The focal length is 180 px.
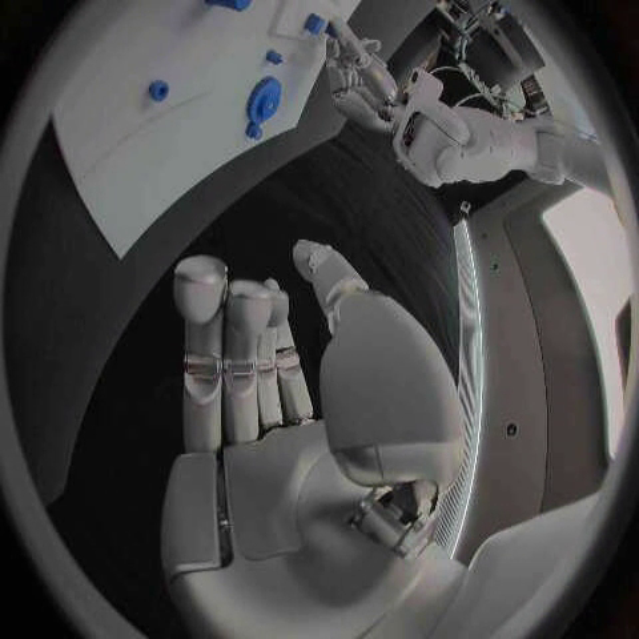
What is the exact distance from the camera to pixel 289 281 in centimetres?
68.0

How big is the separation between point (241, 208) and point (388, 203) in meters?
1.014

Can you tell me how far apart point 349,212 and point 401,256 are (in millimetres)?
443

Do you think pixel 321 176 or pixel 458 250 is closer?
pixel 321 176

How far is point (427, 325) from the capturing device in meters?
1.097

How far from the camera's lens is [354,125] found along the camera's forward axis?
1.173m

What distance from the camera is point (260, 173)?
32.7 centimetres

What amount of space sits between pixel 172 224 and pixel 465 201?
9.593 ft

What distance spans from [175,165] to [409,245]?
137.2 centimetres

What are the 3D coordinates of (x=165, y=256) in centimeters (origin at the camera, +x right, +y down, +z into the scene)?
(-24.6, -8.1, 22.7)

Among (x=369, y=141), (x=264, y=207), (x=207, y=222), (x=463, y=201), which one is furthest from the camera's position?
(x=463, y=201)

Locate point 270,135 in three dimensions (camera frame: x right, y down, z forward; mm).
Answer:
(-79, -259, 249)

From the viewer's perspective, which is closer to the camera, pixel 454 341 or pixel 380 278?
pixel 380 278

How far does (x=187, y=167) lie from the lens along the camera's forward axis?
152mm

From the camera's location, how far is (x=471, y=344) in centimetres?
131.8

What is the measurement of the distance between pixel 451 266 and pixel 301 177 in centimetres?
179.5

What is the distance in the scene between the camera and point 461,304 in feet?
5.137

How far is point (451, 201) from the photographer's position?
1850 millimetres

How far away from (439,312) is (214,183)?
155.5cm

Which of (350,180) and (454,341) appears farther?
(454,341)

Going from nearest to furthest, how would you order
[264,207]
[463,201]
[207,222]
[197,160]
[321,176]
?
[197,160], [207,222], [264,207], [321,176], [463,201]

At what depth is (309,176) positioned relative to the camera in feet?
2.706

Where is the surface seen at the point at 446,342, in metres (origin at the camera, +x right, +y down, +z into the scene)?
(1.056, 0.162, 1.223)
